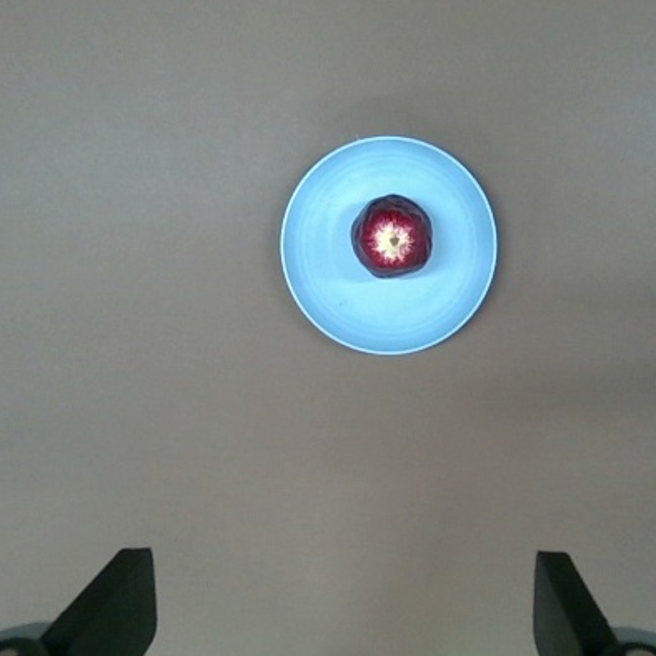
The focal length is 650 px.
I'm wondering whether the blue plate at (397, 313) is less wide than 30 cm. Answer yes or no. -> Yes.
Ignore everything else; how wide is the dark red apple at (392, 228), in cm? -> 6.6 cm.
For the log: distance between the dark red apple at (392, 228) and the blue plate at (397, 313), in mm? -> 117 mm.
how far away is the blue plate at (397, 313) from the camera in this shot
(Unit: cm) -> 62.5 cm.
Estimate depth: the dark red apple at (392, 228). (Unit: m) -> 0.527 m.
